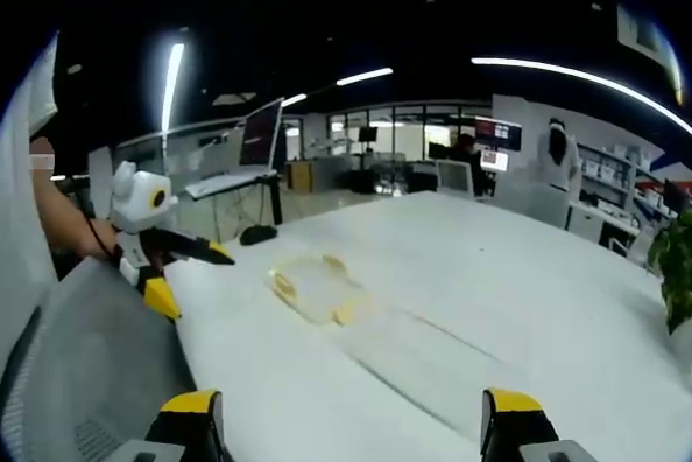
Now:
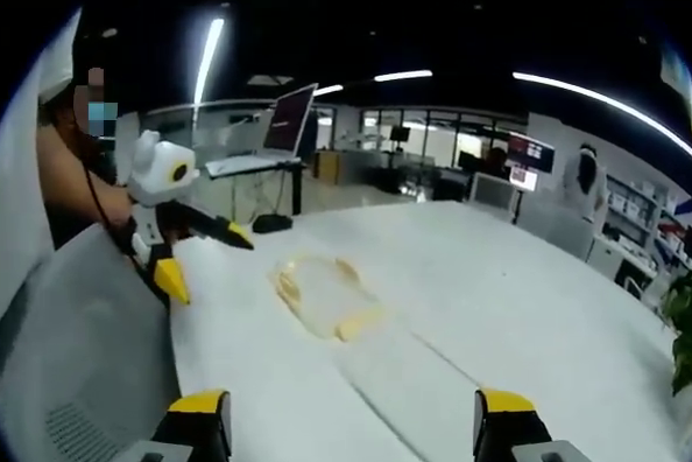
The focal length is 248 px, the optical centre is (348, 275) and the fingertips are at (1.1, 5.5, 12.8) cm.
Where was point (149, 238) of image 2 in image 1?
[136, 262]
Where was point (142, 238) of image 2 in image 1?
[130, 262]
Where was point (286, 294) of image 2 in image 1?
[282, 292]
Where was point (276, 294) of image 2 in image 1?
[273, 294]
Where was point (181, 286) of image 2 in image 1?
[171, 302]
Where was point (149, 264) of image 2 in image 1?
[139, 285]
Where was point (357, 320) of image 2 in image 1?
[350, 306]
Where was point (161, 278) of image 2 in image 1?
[151, 296]
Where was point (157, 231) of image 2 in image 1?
[143, 255]
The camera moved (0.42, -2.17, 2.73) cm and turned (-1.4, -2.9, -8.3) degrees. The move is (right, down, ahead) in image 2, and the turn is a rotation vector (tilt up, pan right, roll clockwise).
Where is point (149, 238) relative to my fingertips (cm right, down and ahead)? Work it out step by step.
In image 1: (136, 262)
Lens distortion: too large to triangulate
Depth by eye ≈ 19.8 cm
Right of the camera ≈ -21.0 cm
Down from the camera ≈ -3.9 cm
From the fingertips = (right, down, depth) − fingertips = (-21.0, -3.9, 19.8) − (1.1, 5.5, 12.8) = (-22.1, -9.4, 7.0) cm
Is that point where the fingertips would close? no
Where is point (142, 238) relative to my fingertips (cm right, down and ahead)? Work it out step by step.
In image 1: (130, 262)
Lens distortion: too large to triangulate
Depth by eye ≈ 19.2 cm
Right of the camera ≈ -21.6 cm
Down from the camera ≈ -3.9 cm
From the fingertips = (right, down, depth) − fingertips = (-21.6, -3.9, 19.2) − (1.1, 5.5, 12.8) = (-22.7, -9.4, 6.4) cm
Is that point where the fingertips would close? no
